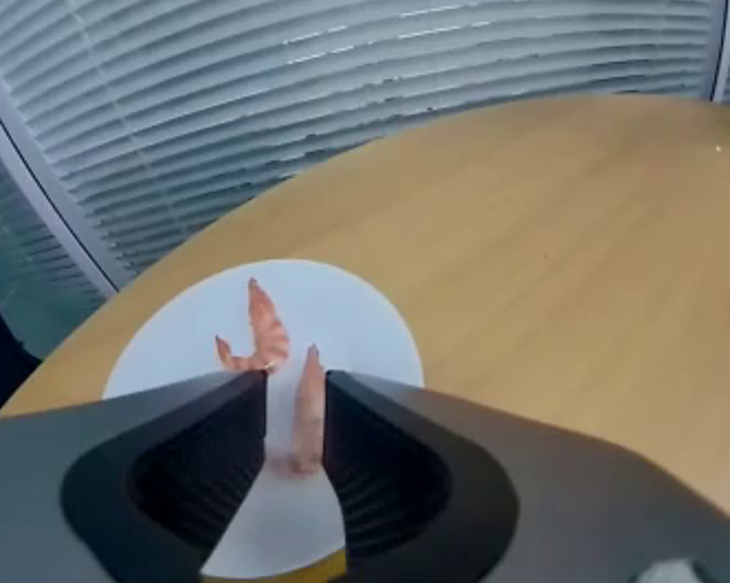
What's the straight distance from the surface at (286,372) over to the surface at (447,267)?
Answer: My estimate is 10.5 centimetres.
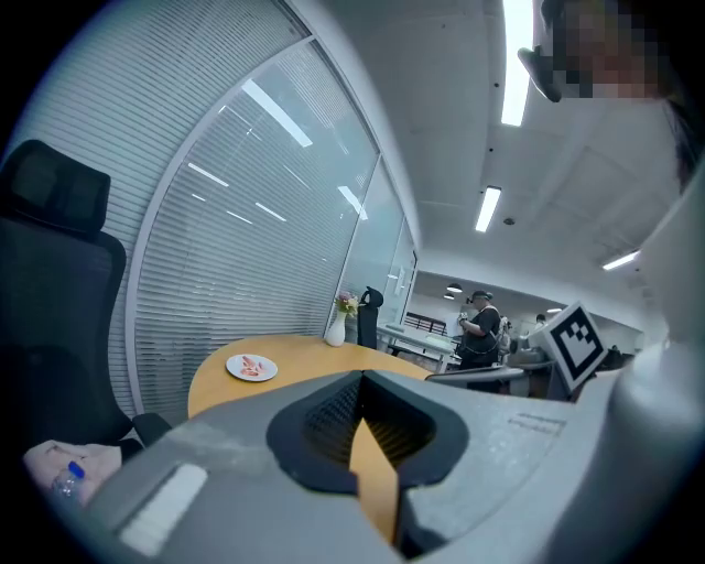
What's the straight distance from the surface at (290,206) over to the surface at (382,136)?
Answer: My estimate is 127.0 centimetres.
